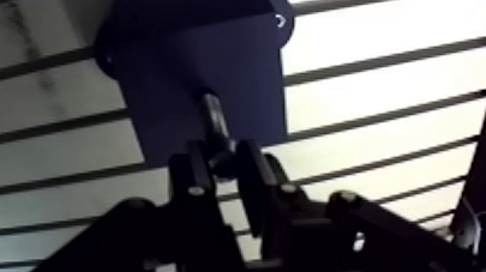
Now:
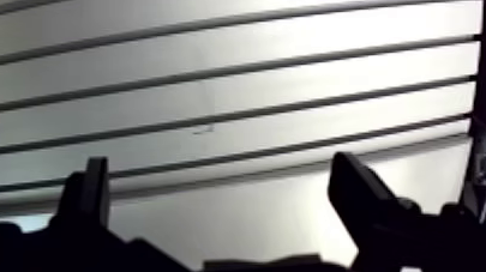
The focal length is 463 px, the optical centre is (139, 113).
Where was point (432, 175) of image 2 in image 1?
hidden
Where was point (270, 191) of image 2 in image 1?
out of view
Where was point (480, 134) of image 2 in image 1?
[463, 226]
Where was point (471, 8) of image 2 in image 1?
[471, 110]
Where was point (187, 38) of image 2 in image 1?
[85, 187]
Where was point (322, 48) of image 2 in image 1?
hidden
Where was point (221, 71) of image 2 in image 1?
hidden
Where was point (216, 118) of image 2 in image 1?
hidden
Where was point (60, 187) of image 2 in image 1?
out of view
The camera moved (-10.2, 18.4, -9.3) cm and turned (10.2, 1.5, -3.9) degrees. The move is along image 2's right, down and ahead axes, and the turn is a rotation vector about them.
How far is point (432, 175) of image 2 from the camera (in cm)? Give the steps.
Match in image 1: hidden, so can't triangulate
Depth by eye ≈ 48.2 cm
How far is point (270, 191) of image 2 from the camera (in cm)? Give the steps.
Match in image 1: out of view, so can't triangulate
Depth by eye ≈ 49.7 cm
